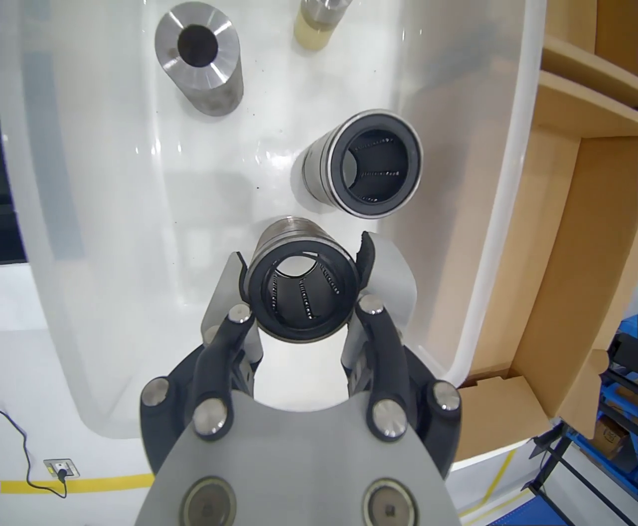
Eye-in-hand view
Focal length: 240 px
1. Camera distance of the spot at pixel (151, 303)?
Maybe 0.177 m.
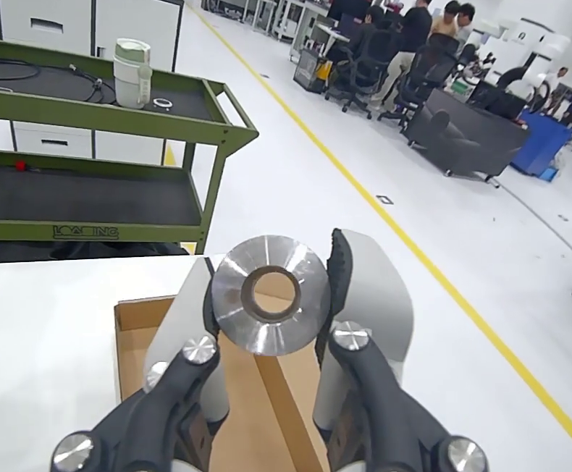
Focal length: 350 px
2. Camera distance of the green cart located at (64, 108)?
Maybe 0.719 m.
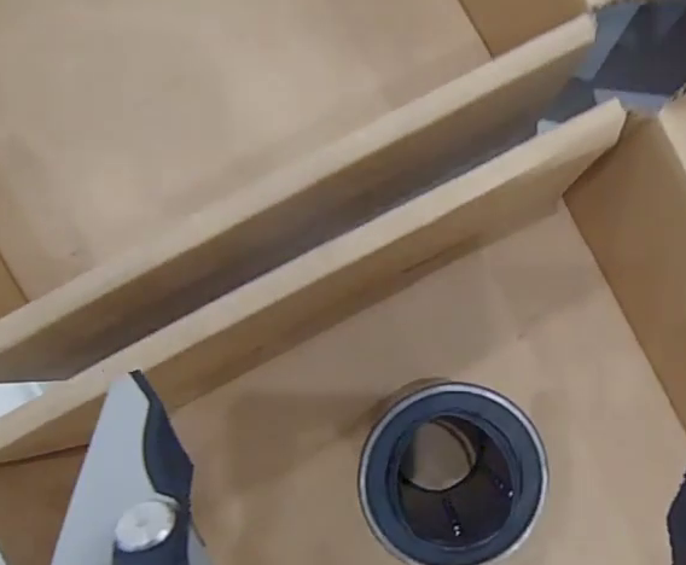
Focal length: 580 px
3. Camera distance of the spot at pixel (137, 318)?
Maybe 0.196 m.
